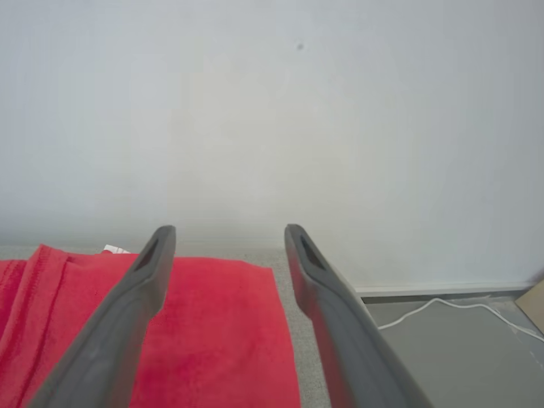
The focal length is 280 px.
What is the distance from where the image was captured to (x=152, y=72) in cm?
29.2

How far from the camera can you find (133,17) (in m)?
0.252

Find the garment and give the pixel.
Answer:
(217, 329)

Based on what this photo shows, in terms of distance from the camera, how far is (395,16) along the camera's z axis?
1.078ft

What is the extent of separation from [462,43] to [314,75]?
0.647 ft

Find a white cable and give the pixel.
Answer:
(437, 300)

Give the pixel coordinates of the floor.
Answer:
[444, 351]

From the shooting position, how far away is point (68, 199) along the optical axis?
14.67 inches

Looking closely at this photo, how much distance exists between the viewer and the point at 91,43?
25.5 cm

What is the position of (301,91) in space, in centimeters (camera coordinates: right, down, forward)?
(3.7, -14.4, 36.3)

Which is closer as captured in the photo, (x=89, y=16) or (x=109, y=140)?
(x=89, y=16)

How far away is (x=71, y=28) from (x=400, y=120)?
0.419 meters

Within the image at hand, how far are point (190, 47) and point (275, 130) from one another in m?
0.152

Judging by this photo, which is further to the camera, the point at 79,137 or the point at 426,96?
the point at 426,96

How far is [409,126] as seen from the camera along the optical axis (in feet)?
1.432

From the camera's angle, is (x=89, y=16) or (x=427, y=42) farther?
(x=427, y=42)

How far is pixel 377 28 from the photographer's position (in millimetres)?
333

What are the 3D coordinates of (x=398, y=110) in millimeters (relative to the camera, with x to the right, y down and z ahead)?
(177, -132, 413)

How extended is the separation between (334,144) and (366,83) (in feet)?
0.297

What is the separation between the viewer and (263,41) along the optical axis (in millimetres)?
309
